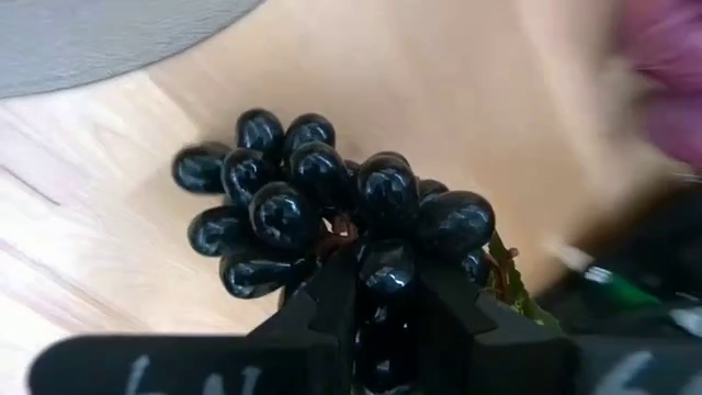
Could you estimate how far the spot at (56,165) is from the camera (mm)? Leave out the unit.
142

I want to know how far the spot at (218,81) is from the camera. [mm] Leave out the unit.
143

By what amount is the spot at (504,36) deeper than the spot at (358,358) (mm)? Leave out the unit.
73

Find the depth of the spot at (409,227). [mm] Leave out the unit.
95

Camera-wise, the spot at (268,212) or the spot at (444,350), which is closer?
spot at (444,350)

